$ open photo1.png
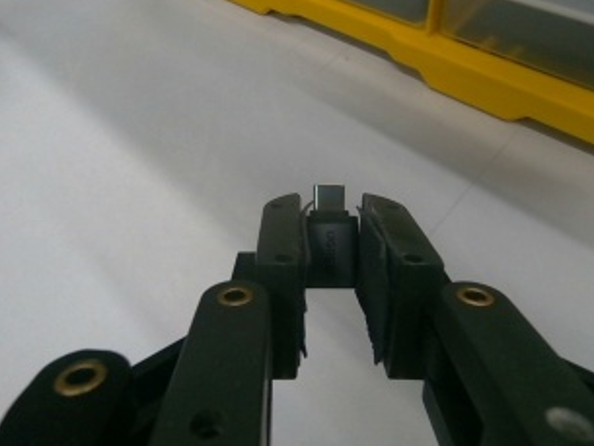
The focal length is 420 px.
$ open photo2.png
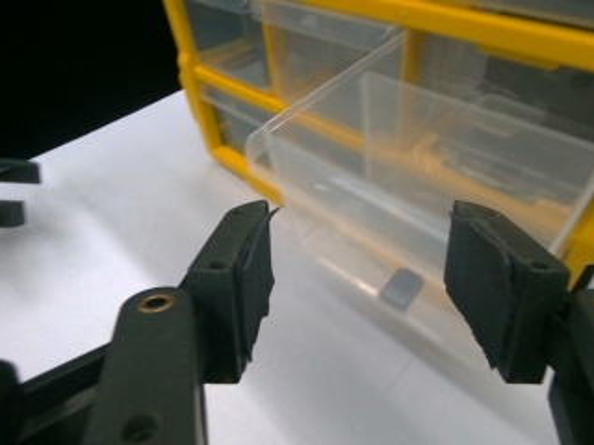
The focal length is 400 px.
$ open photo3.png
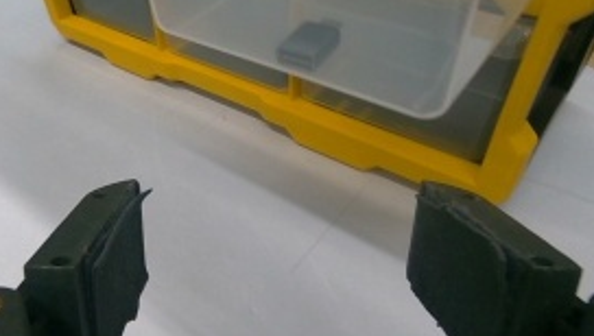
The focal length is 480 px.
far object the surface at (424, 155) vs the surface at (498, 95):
surface at (424, 155)
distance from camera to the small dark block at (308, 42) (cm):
15.2
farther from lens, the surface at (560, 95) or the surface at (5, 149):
surface at (5, 149)
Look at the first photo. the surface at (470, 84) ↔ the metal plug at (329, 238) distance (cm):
16.3
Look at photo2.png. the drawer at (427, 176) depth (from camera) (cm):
21.2
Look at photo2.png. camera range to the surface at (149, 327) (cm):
6.7
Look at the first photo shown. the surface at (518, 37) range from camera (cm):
20.3
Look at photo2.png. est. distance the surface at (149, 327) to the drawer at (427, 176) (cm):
17.8
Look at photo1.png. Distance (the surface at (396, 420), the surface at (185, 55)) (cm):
26.2
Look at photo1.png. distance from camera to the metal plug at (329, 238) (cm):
10.6
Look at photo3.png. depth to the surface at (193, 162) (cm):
30.2
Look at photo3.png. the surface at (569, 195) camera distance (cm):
28.3
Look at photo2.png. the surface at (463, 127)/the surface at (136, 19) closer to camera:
surface at (463, 127)
